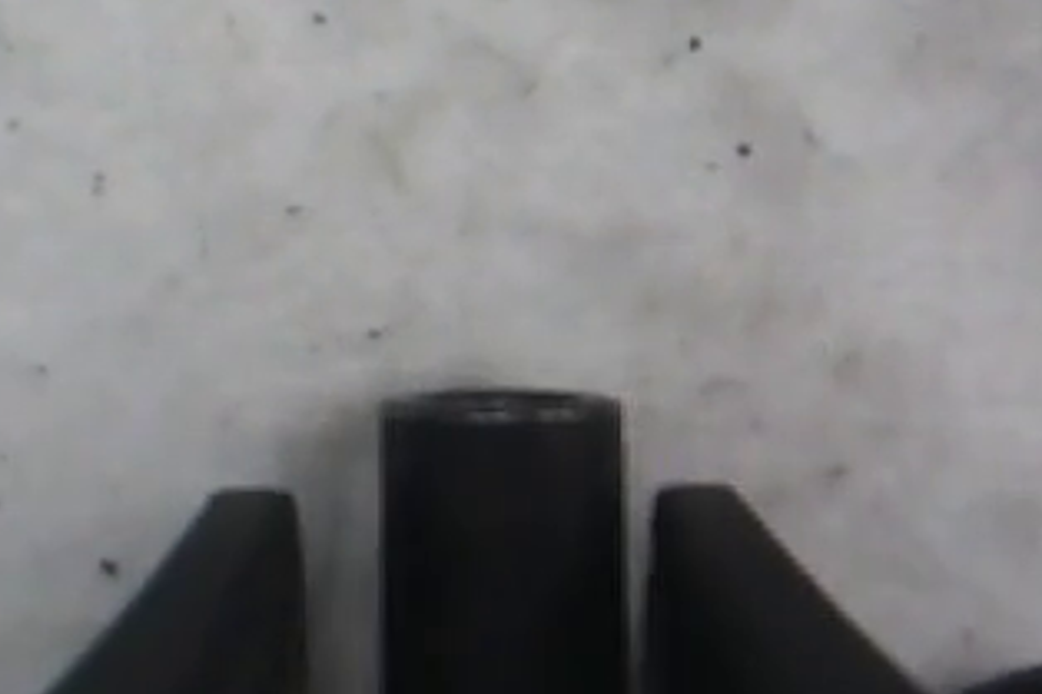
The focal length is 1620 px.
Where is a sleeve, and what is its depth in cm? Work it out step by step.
Position in the image: (509, 665)
Opposite edges: (383, 654), (628, 654)
Size in pixels = 628 - 383 = 245 px
True size ≈ 1.7 cm
Depth = focal length × true size / size in pixels = 1620 × 1.7 / 245 = 11.2 cm
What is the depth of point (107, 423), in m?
0.120
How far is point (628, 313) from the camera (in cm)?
12.6
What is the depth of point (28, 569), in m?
0.119
